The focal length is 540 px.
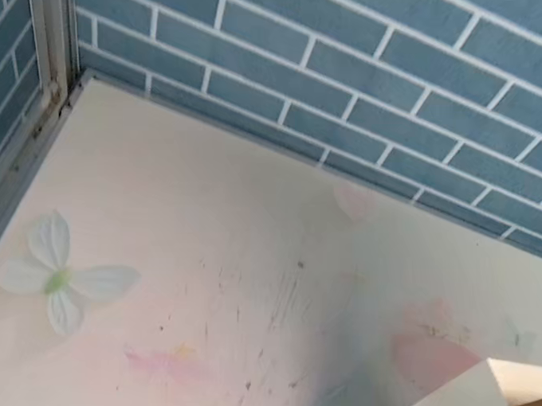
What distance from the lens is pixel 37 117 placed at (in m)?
0.597

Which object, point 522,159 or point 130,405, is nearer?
point 130,405

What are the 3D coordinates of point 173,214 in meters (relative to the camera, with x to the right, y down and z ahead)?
(-0.100, 0.015, 0.554)

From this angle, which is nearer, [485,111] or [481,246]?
[485,111]

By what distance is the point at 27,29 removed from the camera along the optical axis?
578 mm

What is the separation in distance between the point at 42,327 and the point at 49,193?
0.132 meters

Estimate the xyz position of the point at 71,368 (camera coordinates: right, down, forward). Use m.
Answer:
(-0.167, 0.132, 0.443)

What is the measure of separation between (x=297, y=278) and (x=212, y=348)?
4.63 inches

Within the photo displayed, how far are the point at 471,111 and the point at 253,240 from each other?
0.847ft

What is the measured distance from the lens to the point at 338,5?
1.692 ft

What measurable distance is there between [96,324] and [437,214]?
418mm

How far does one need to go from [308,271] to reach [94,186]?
23.2 cm

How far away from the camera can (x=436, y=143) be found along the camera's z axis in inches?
23.61

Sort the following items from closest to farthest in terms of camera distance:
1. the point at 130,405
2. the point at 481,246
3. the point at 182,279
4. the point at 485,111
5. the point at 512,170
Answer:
the point at 130,405 < the point at 182,279 < the point at 485,111 < the point at 512,170 < the point at 481,246

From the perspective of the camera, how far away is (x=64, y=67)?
2.027 ft

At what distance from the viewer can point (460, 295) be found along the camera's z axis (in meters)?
0.597

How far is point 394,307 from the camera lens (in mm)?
565

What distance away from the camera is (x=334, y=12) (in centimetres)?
52.2

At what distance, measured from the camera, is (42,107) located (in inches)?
24.04

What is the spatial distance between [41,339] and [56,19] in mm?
318

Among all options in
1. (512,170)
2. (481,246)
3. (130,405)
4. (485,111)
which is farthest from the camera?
(481,246)

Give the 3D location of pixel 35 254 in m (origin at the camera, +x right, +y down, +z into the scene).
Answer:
(-0.214, 0.047, 0.492)
